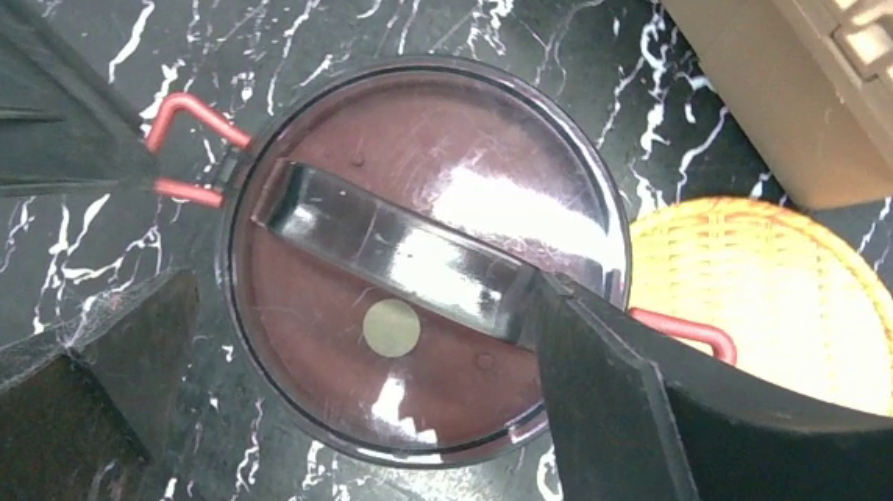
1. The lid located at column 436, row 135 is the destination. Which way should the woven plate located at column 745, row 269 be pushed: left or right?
Left.
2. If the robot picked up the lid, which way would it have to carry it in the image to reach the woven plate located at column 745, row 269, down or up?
Down.
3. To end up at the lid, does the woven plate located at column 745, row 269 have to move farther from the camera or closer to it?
Closer.
